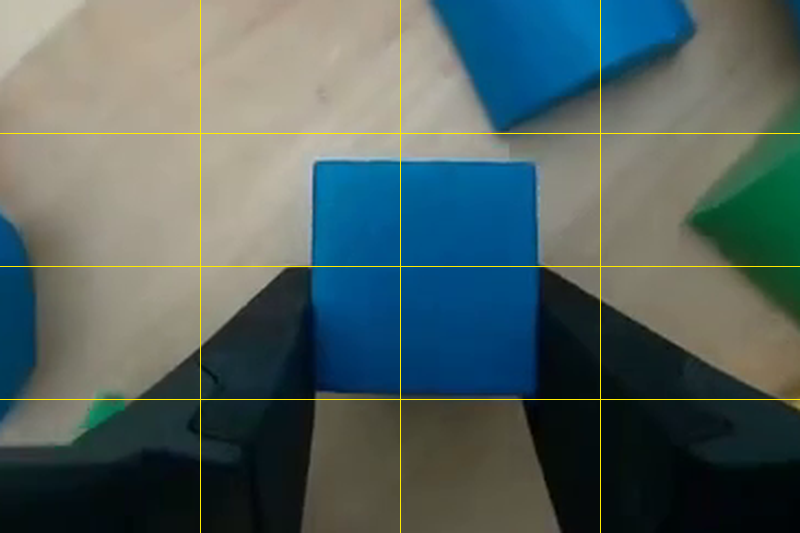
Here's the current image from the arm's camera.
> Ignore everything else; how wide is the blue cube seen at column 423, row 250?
~0.029 m
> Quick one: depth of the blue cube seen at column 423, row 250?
~0.092 m
